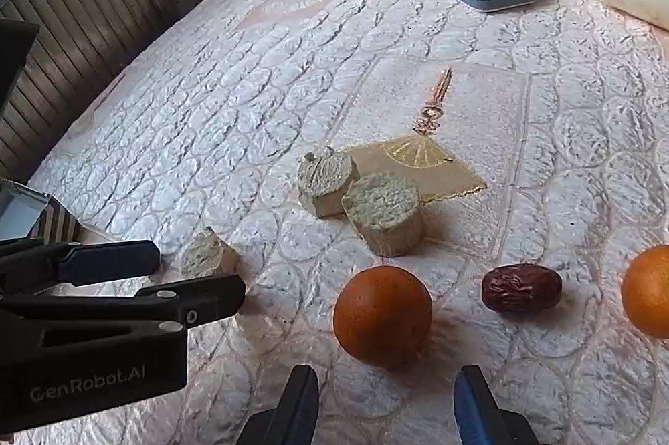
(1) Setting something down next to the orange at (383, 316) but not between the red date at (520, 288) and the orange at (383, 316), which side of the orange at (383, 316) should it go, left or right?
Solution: left
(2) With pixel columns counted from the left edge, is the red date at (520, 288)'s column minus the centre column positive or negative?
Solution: positive
